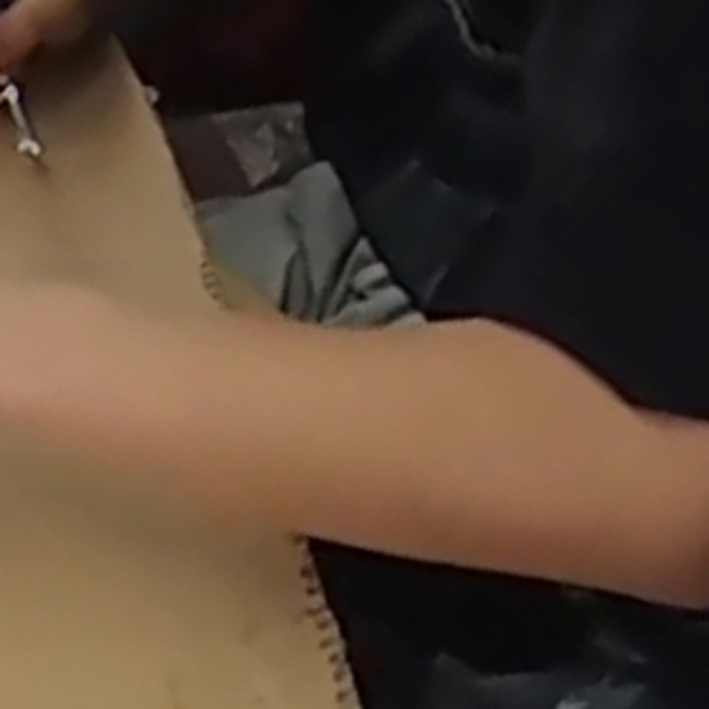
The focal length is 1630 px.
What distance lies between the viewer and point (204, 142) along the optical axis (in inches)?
59.55

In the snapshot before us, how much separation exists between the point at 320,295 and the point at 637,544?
41.6 cm

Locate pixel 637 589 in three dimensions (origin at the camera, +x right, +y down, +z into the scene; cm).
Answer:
(7.9, 6.6, 46.7)

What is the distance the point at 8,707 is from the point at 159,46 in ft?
3.891

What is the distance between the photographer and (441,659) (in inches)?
28.41

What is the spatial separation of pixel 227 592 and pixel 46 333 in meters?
0.109

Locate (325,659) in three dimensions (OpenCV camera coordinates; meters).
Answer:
(-0.009, 0.096, 0.521)

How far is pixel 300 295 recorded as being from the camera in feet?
2.744

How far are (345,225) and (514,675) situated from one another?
0.254m

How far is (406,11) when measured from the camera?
85.8 centimetres

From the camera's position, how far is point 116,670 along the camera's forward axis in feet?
1.675

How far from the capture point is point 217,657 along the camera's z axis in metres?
0.520

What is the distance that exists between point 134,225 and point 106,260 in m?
0.020

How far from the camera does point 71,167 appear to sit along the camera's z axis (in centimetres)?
73.4

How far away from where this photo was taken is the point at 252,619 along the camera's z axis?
20.99 inches

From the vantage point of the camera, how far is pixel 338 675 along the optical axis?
0.517m

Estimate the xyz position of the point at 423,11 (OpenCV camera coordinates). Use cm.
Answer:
(3.6, -17.8, 84.3)

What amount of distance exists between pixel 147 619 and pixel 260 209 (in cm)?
41.8
